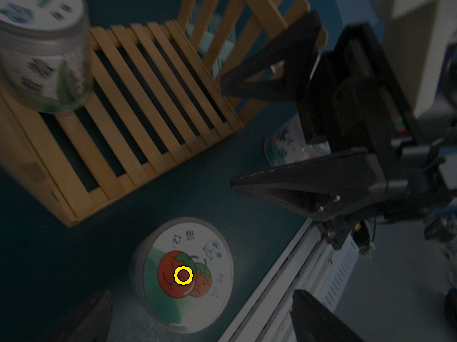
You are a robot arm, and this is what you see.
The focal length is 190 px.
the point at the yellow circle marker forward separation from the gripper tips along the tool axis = 4cm
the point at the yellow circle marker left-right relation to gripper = Left
